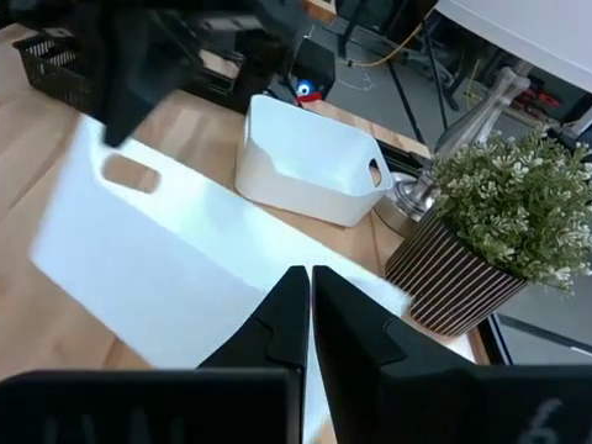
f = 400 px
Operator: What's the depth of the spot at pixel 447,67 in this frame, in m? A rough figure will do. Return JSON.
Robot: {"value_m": 3.86}
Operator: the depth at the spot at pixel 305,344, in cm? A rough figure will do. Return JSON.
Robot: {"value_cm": 7}
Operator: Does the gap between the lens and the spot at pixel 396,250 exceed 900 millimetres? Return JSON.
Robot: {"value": false}
